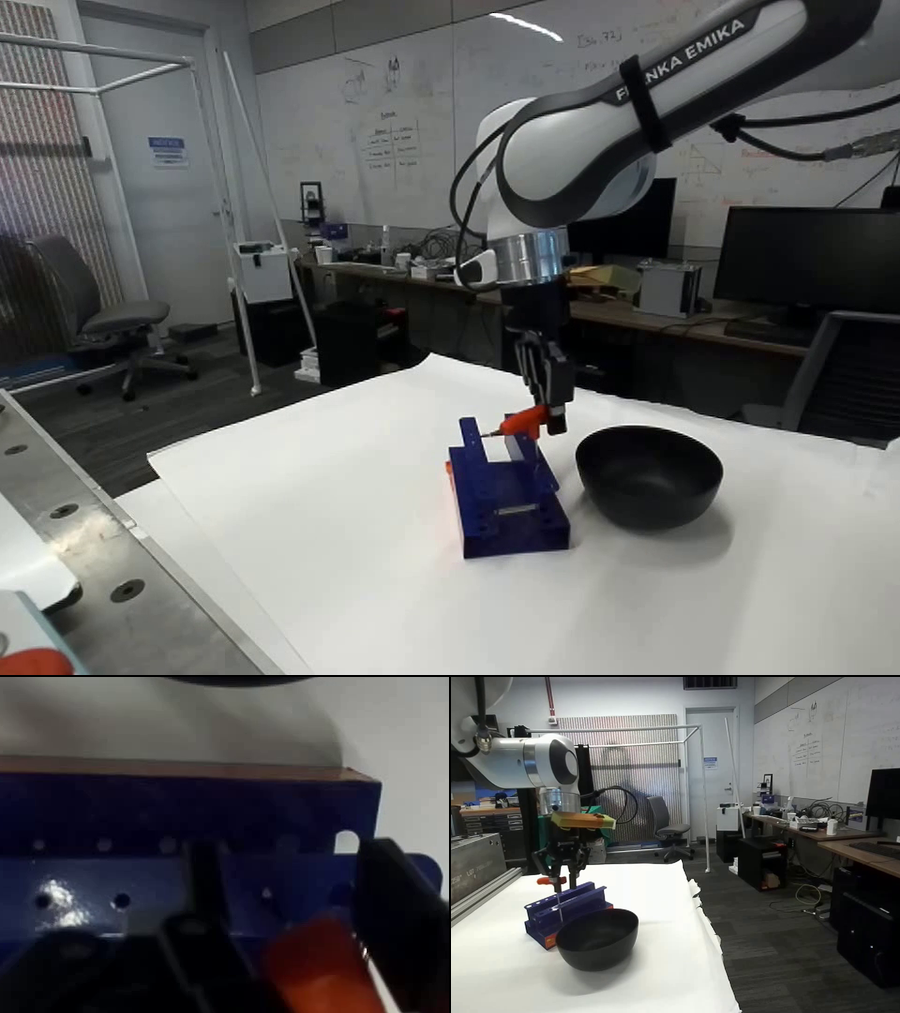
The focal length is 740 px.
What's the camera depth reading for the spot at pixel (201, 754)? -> Roughly 30.0 centimetres from the viewpoint.
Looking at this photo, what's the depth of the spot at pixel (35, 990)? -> The depth is 10.8 centimetres.
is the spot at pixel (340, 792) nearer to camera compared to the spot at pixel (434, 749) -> yes
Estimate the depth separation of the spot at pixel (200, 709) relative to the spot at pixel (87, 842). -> 5.6 centimetres.
